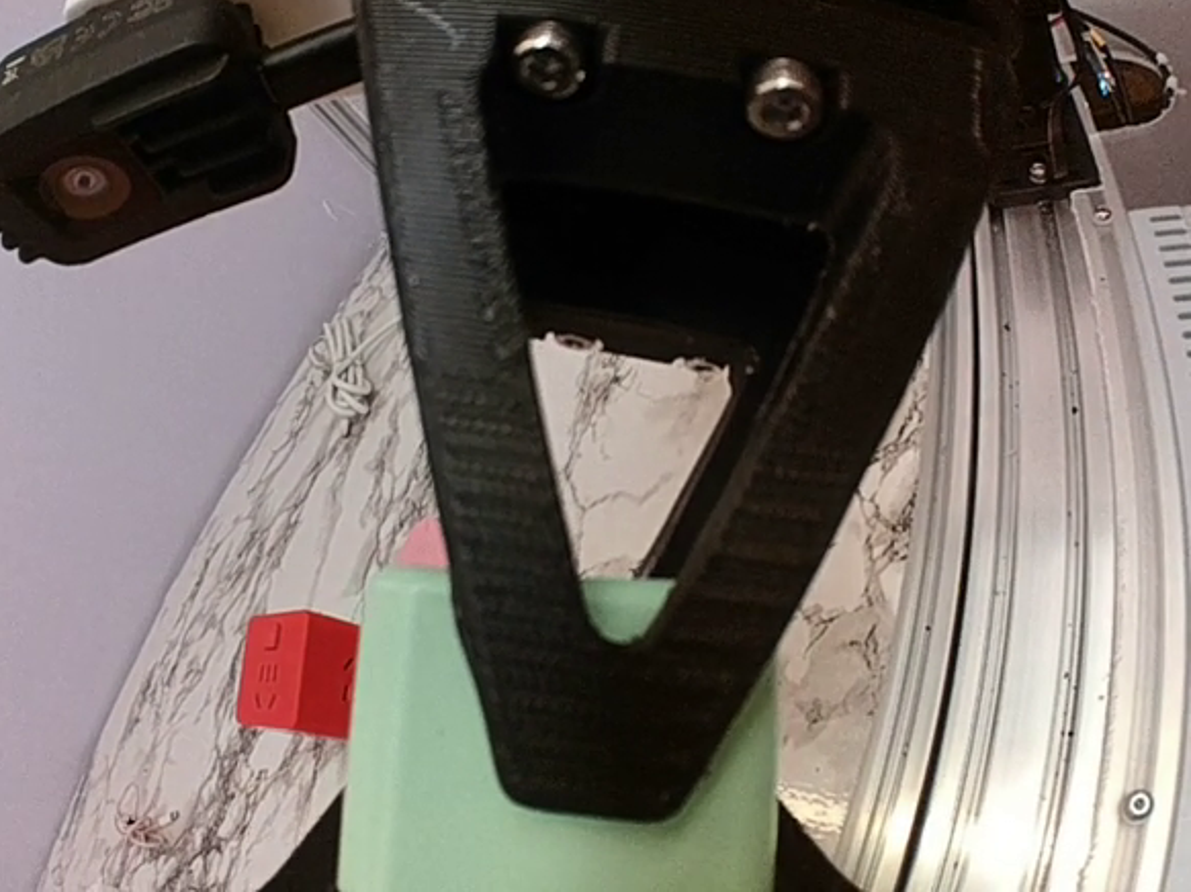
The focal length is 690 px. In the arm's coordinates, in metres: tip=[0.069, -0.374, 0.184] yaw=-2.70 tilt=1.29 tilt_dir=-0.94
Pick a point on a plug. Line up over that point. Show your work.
Plug: pixel (416, 772)
Going straight down, the gripper lands at: (836, 861)
Error right in the image ≈ 0.016 m (measured in the arm's xy plane; from this camera angle, the point appears left of the landing spot)
Error up in the image ≈ -0.014 m (measured in the arm's xy plane; from this camera angle, the point appears above the landing spot)
Image right, in the arm's axes = (cos(yaw), sin(yaw)) = (cos(-2.70), sin(-2.70)) = (-0.904, -0.427)
Image up, in the arm's axes = (-sin(yaw), cos(yaw)) = (0.427, -0.904)
Move = error right × image right + error up × image up = 0.016 × (-0.904, -0.427) + (-0.014) × (0.427, -0.904) = (-0.020, 0.006) m
Goal = tip + move = (0.069, -0.374) + (-0.020, 0.006) = (0.049, -0.368) m
Length of the move = √((-0.020)² + 0.006²) = 0.021 m
Lined up already (within 0.02 m)? 0.021 ≥ 0.02, so no
